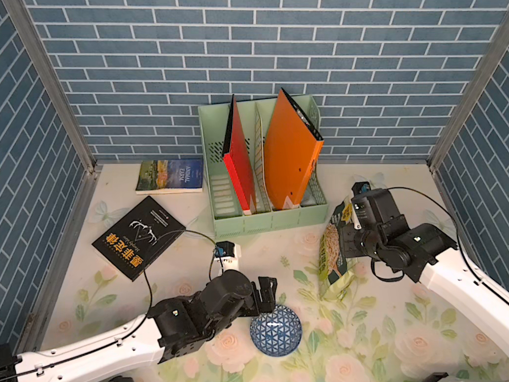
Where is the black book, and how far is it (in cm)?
(141, 235), 100.8 cm
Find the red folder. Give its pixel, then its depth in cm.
(237, 151), 113.5 cm
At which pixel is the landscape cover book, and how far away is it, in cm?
(155, 176), 117.8 cm
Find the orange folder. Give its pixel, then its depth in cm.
(292, 146), 91.7 cm
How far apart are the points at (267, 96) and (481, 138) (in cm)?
61.8
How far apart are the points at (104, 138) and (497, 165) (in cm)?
116.7
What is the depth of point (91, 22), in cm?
90.5
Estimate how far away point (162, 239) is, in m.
1.016
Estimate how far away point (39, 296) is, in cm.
97.3
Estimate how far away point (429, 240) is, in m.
0.546
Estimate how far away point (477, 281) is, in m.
0.491
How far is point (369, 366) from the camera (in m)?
0.825
